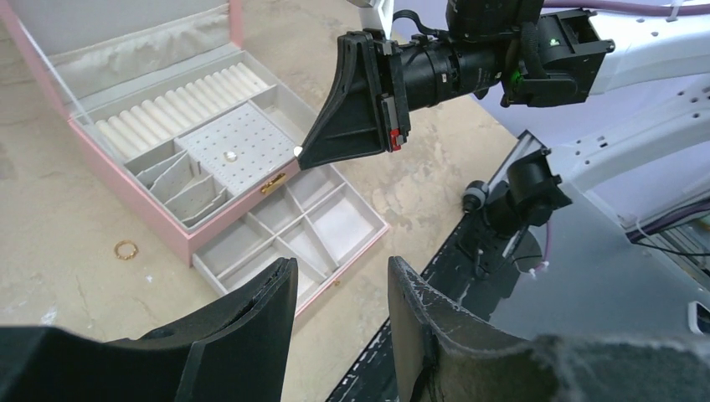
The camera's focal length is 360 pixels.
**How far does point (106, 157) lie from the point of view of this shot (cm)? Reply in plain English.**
34.3 cm or so.

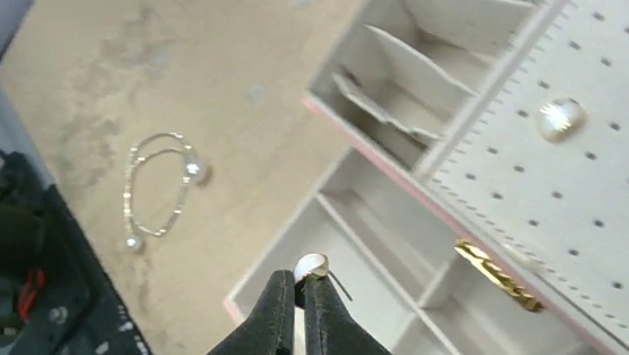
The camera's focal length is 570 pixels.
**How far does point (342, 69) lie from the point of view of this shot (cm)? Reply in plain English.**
25.2 cm or so.

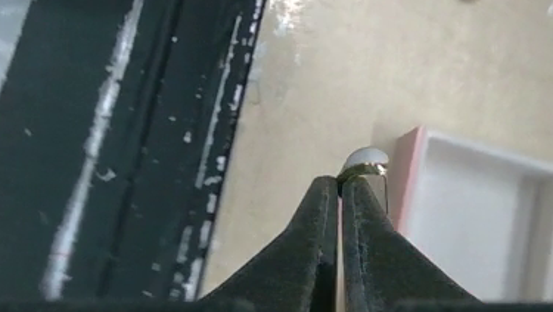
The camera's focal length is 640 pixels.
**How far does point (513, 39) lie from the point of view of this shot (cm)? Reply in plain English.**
37.0 cm or so.

